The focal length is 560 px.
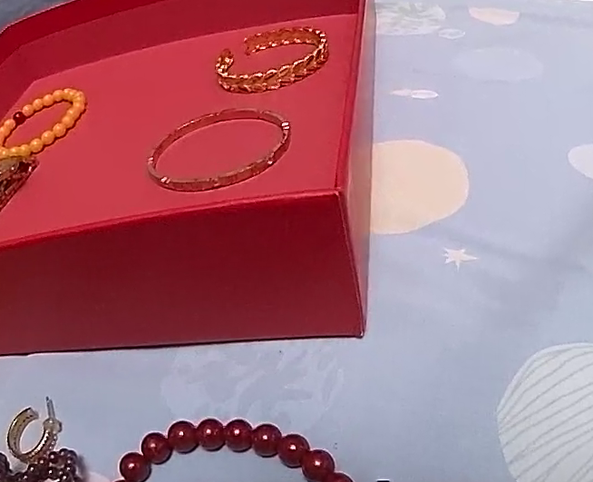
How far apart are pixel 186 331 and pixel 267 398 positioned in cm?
3.0

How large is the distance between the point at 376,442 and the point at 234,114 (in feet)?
0.551

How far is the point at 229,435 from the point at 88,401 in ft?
0.164

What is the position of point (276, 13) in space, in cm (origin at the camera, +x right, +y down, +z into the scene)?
(-1.4, -13.9, 32.2)

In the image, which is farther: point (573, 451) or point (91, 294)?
point (91, 294)

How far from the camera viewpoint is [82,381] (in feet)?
0.524

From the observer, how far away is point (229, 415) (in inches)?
5.53

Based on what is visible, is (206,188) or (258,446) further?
(206,188)

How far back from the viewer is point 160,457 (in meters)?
0.134

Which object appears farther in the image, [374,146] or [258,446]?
[374,146]

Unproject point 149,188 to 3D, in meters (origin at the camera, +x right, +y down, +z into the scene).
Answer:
(-0.060, -0.023, 0.226)

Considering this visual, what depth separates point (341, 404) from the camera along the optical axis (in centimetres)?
13.6

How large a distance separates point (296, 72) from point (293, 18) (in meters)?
0.081

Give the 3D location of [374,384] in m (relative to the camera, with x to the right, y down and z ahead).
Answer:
(0.020, 0.036, 0.139)

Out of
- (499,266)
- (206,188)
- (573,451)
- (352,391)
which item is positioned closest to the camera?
(573,451)

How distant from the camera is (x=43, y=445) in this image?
0.145 meters

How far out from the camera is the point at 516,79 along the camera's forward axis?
0.240 meters

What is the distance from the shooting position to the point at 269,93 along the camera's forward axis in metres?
0.262

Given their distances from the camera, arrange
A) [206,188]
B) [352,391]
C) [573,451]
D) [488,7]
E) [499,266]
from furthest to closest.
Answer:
[488,7], [206,188], [499,266], [352,391], [573,451]

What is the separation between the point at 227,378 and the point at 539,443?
8.3 cm

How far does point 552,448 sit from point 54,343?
147 mm

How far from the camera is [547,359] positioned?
0.430ft

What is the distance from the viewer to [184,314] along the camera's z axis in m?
0.149
